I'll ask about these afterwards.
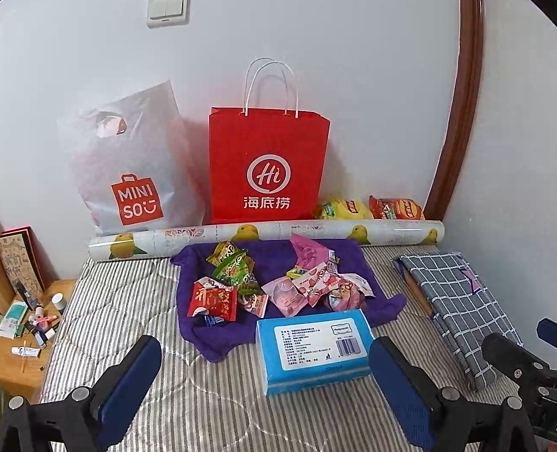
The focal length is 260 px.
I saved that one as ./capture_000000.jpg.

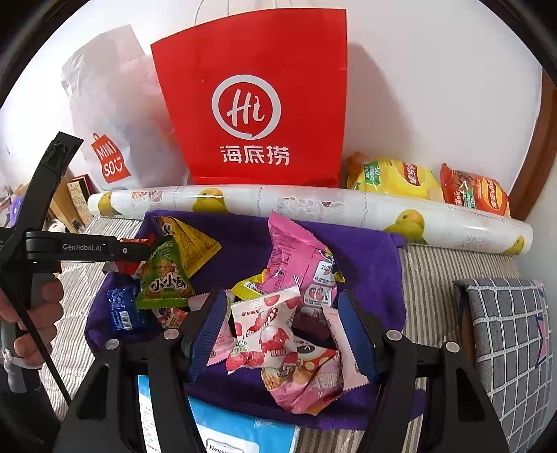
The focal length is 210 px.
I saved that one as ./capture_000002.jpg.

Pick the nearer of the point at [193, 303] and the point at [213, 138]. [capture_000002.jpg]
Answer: The point at [193, 303]
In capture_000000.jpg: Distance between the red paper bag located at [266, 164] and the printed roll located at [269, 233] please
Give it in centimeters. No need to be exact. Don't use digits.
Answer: Fourteen centimetres
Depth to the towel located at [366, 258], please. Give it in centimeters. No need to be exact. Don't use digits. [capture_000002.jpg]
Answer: Twenty-three centimetres
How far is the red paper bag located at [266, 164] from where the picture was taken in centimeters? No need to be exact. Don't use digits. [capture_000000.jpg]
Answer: Fifty centimetres
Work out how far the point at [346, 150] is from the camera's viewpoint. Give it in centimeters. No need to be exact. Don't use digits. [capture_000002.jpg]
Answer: Thirty-four centimetres
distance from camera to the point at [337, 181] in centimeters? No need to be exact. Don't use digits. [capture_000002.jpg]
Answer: Twenty-seven centimetres
